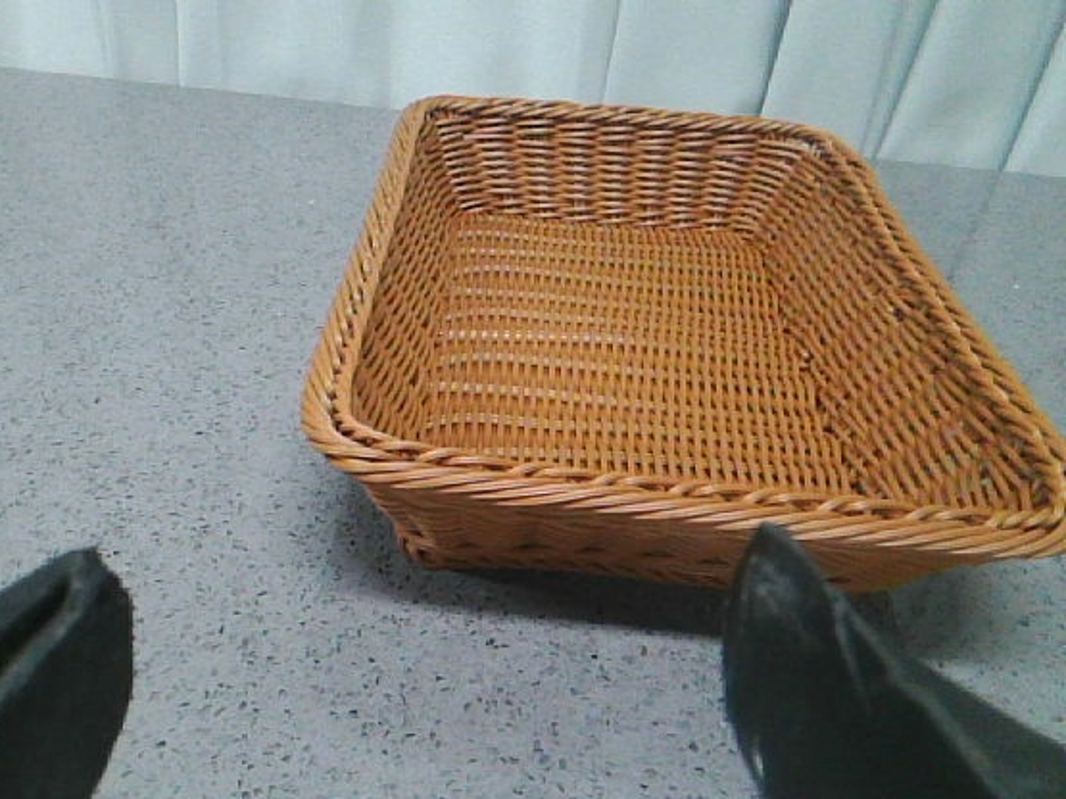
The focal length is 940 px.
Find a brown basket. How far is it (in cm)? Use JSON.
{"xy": [682, 327], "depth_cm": 45.7}
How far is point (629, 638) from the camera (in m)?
0.311
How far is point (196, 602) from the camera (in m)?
0.308
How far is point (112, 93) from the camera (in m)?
0.696
